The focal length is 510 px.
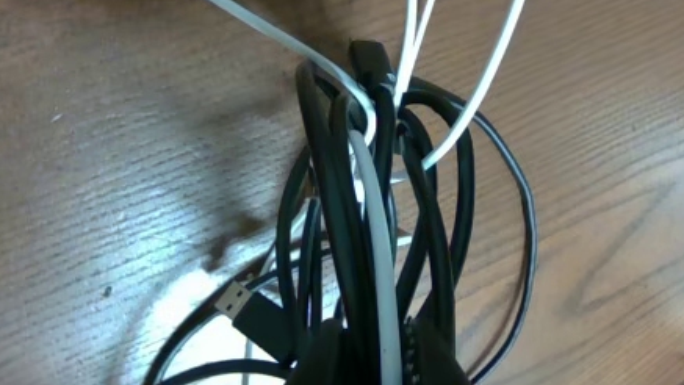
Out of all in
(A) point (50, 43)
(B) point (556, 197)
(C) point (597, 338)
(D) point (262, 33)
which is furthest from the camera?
(C) point (597, 338)

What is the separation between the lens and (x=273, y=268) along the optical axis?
21.4 cm

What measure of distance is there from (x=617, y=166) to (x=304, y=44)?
0.201 metres

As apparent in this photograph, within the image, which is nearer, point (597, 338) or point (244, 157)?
point (244, 157)

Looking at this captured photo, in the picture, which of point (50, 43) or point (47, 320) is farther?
point (47, 320)

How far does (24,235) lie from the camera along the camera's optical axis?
0.574ft

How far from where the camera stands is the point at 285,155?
20.2 centimetres

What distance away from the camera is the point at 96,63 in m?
0.167

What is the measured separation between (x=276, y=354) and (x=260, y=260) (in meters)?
0.039

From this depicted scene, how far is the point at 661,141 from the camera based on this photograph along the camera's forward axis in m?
0.292

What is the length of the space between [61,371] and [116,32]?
0.123m

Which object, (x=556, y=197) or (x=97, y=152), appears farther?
(x=556, y=197)

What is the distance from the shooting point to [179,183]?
18.9 cm

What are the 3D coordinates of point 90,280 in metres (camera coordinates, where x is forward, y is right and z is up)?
(0.188, -0.089, -0.031)

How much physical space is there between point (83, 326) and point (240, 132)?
89mm

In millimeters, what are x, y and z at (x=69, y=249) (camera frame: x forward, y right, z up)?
(182, -93, -19)

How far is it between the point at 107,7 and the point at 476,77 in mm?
149

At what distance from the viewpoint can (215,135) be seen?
18.9 centimetres

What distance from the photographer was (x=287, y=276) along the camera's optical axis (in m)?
0.193

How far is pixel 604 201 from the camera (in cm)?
28.7

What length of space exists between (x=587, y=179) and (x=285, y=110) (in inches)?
7.04

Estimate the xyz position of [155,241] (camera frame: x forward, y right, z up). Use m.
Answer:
(0.192, -0.068, -0.018)

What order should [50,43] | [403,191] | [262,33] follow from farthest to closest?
[403,191] > [262,33] > [50,43]
